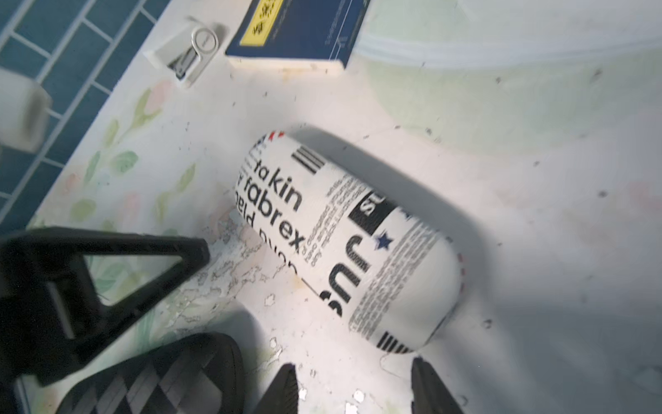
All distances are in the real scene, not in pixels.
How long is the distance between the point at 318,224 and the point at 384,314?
0.053m

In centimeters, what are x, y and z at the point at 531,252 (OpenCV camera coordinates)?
(10.0, 2.1, 13.1)

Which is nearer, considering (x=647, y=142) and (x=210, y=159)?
(x=647, y=142)

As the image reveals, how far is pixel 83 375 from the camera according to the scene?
0.263m

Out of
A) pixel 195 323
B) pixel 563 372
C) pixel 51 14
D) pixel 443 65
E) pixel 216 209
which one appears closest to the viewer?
pixel 563 372

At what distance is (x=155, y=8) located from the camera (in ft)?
1.534

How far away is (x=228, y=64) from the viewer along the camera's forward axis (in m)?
0.303

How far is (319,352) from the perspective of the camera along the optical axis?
16.7cm

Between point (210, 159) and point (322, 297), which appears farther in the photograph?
point (210, 159)

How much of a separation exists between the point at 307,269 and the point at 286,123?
0.430ft

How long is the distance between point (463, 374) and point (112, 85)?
0.582 meters

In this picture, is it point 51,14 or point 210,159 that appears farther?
point 51,14

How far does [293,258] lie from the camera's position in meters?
0.158

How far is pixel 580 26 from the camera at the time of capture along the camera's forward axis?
5.96 inches

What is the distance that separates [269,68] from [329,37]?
0.223 ft

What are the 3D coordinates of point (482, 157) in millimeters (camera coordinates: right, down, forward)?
(88, -27, 156)

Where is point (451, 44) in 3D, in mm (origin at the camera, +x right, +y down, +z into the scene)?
(83, -103, 187)

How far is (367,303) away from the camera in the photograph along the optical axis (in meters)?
0.129

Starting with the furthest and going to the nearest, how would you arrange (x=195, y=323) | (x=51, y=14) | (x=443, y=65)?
(x=51, y=14)
(x=195, y=323)
(x=443, y=65)

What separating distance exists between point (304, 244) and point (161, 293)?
0.277ft

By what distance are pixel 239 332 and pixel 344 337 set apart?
8.0cm

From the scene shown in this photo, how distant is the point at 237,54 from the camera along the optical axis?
27.5 centimetres

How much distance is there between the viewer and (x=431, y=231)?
0.126 metres
